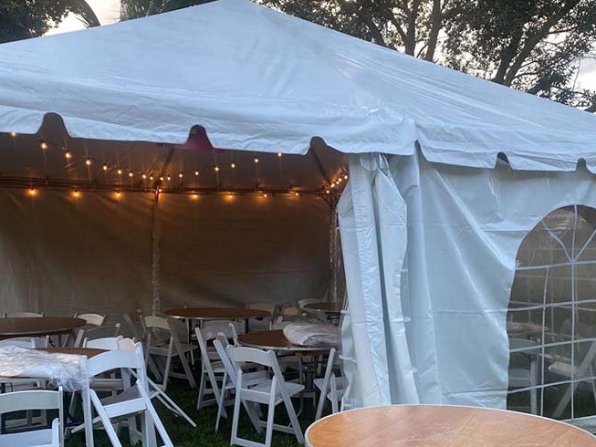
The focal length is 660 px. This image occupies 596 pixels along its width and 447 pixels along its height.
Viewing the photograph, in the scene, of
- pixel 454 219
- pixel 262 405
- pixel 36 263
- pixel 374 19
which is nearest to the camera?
pixel 454 219

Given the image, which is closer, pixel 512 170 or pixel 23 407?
pixel 23 407

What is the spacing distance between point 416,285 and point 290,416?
1346mm

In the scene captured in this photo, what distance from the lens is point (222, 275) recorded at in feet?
32.4

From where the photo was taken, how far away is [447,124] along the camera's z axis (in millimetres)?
4629

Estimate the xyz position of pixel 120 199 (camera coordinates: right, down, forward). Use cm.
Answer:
(-251, -34, 928)

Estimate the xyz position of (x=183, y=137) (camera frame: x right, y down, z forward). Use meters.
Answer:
(-0.68, -0.51, 3.92)

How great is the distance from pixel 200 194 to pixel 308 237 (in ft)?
6.36

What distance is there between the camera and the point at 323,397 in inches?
195

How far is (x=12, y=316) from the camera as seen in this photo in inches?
301

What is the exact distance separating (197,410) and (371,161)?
301cm

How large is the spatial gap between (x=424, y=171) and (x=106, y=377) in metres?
3.29

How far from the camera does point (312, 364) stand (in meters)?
6.17

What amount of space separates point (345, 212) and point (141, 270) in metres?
5.72

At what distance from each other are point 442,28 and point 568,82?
262cm

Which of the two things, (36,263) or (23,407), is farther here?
(36,263)

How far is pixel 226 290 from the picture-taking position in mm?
9907

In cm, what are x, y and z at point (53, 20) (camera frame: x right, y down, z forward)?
(-425, -353, 1155)

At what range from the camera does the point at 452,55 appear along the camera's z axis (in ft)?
43.7

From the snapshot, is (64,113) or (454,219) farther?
(454,219)

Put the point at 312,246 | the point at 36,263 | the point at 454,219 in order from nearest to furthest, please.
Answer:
the point at 454,219, the point at 36,263, the point at 312,246

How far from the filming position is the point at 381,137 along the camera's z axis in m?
4.29

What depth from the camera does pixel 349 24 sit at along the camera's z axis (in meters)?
12.9
